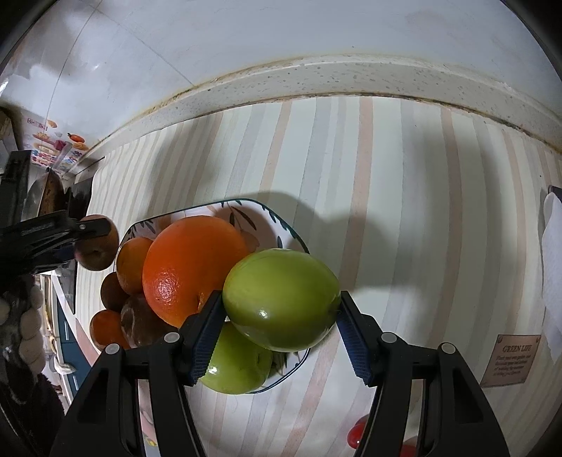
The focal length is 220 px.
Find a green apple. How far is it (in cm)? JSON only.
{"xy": [280, 295], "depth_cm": 8.8}
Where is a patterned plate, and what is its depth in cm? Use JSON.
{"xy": [262, 229], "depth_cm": 16.5}
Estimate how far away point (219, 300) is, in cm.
10.1
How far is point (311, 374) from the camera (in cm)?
14.7
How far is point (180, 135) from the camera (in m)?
0.27
